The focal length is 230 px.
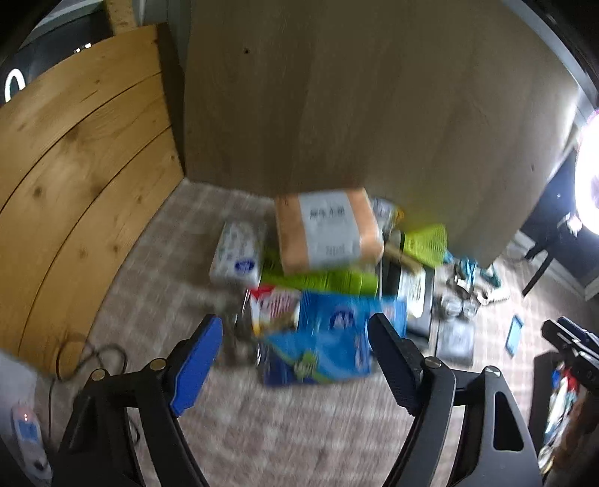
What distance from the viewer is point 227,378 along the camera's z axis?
8.34 inches

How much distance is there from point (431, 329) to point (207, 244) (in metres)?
0.33

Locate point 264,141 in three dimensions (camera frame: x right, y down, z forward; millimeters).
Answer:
(-43, -153, 287)

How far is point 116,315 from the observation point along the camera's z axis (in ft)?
0.72

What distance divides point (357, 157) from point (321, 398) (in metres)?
0.29

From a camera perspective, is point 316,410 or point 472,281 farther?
point 472,281

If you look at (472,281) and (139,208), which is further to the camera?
(472,281)

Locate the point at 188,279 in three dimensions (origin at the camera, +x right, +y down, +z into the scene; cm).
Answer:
(-13.3, 3.2, 26.4)

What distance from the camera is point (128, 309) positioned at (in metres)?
0.23

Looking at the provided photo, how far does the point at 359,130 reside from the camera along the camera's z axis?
24.2 centimetres

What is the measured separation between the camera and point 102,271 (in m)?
0.22

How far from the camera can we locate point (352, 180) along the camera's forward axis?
11.65 inches

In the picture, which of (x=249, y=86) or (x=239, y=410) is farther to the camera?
(x=249, y=86)

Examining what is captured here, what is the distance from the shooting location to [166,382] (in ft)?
0.20

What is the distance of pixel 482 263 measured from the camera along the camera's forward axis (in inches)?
12.20

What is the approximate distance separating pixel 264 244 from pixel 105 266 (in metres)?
0.22

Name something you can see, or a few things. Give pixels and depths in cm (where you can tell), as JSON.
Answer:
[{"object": "green basket", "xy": [326, 281]}, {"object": "checked carpet", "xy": [300, 431], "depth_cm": 19.1}, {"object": "red-and-white packet", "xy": [275, 307]}]

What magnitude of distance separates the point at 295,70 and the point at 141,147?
0.722 ft
